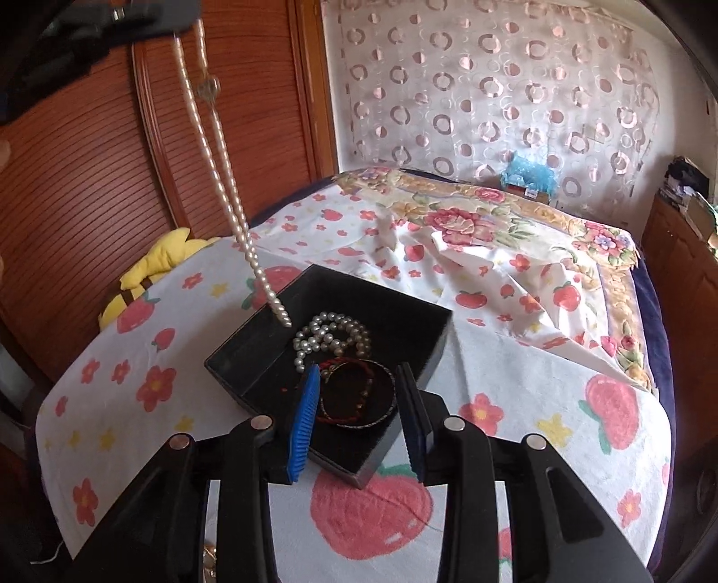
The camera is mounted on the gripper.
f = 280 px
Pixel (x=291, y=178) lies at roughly one hundred twelve centimetres from the camera.
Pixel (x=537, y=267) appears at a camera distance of sixty-eight centimetres.
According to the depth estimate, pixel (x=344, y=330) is twenty-four centimetres from the camera.
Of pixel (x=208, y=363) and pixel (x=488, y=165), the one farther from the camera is pixel (x=488, y=165).
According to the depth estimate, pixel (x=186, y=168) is sixty-nine centimetres from the camera.
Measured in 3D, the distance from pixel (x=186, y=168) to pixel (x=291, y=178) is fifty-two centimetres.
